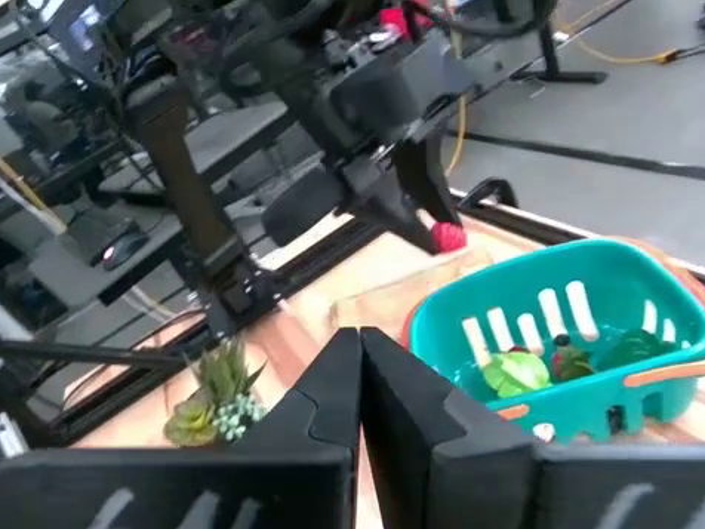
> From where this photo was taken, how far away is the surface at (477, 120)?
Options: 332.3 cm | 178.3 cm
332.3 cm
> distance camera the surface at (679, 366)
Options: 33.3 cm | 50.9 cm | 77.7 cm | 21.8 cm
33.3 cm
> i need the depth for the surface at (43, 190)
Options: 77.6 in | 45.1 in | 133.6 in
133.6 in
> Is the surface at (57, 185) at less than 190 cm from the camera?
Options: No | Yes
No
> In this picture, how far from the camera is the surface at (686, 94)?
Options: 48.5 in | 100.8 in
100.8 in
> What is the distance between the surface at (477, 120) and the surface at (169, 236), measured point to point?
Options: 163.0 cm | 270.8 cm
270.8 cm
